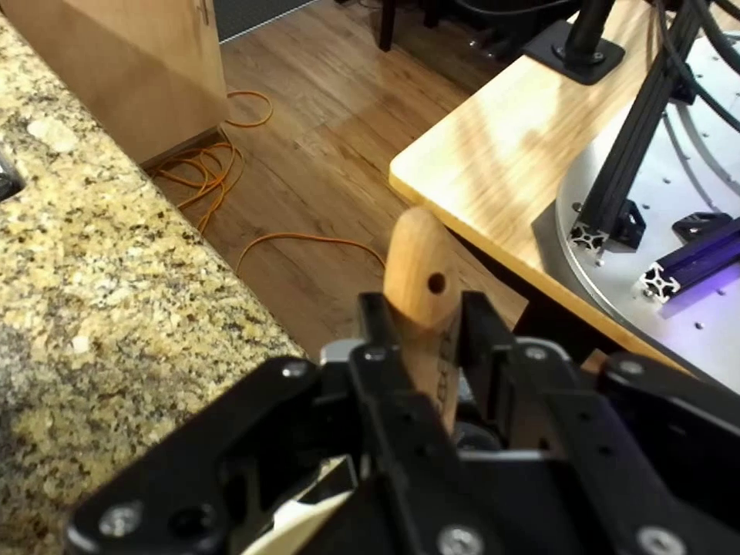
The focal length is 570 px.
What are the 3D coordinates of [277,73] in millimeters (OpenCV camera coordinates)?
(-332, -725, 1989)

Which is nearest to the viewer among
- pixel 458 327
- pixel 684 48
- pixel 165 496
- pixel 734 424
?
pixel 165 496

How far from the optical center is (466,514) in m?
0.07

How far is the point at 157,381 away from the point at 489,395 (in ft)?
1.10

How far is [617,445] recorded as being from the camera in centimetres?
9.3

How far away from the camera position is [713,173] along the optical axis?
1.712 feet

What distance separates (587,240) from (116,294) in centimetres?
37.9

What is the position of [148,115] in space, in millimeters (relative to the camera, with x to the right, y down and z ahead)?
(-597, -437, 1479)

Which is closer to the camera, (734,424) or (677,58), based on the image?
(734,424)

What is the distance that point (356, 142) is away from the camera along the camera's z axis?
1.82 metres

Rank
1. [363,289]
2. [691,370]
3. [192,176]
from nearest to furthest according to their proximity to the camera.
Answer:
[691,370], [363,289], [192,176]

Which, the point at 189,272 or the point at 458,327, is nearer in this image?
the point at 458,327

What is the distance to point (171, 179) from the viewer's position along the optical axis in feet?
5.45

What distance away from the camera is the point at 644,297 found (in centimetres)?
44.3

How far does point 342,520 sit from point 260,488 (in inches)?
1.11

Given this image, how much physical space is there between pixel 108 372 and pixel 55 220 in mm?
168

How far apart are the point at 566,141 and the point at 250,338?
1.134 feet

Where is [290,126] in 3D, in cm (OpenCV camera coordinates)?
(-26.1, -49.8, 184.1)

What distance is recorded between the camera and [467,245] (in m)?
0.52

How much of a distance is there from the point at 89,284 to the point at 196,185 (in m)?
1.27

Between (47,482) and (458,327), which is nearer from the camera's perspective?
(458,327)

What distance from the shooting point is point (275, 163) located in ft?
5.69

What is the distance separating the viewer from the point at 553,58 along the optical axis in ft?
2.00
